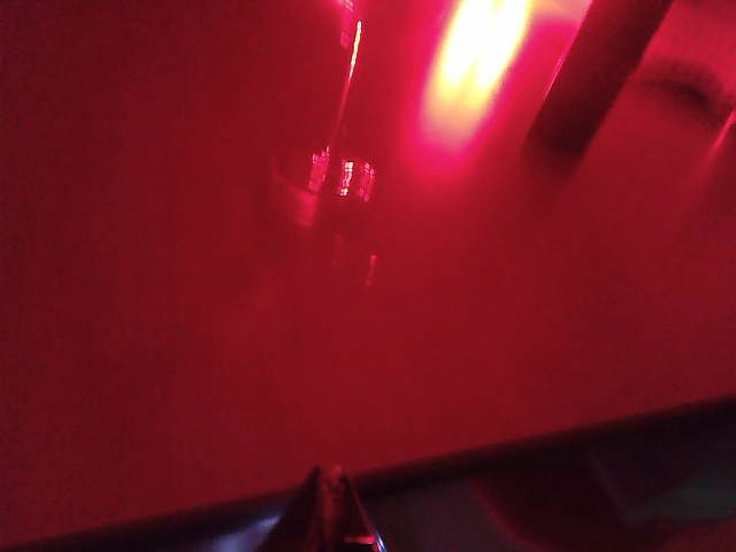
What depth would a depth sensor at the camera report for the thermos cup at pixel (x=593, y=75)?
47.7 cm
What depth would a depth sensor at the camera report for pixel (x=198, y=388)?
21.5 cm
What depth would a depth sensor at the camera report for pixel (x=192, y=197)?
30.3 cm
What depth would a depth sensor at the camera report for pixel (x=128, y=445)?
19.2 cm
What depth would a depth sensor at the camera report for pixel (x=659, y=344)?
32.7 cm
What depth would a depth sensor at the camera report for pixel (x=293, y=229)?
30.7 cm
